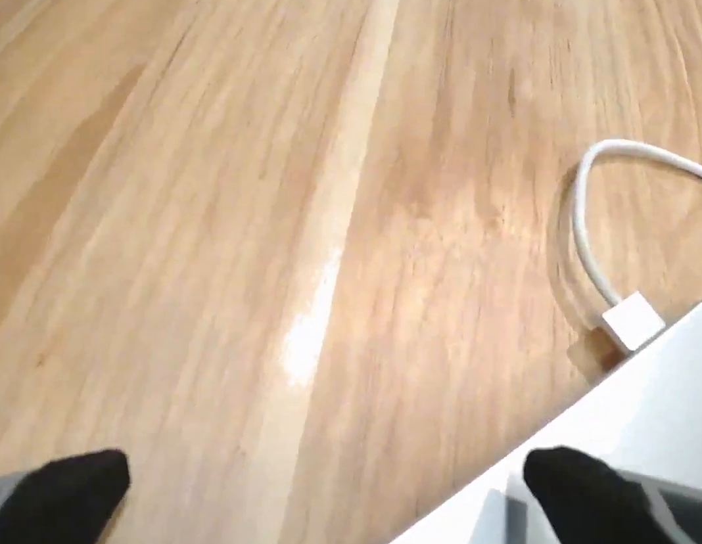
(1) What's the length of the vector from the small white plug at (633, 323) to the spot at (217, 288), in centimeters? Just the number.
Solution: 10.9
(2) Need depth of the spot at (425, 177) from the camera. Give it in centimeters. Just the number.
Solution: 19.1
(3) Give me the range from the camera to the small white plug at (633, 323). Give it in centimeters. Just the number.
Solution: 16.9
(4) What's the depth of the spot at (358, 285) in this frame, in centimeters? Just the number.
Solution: 16.3
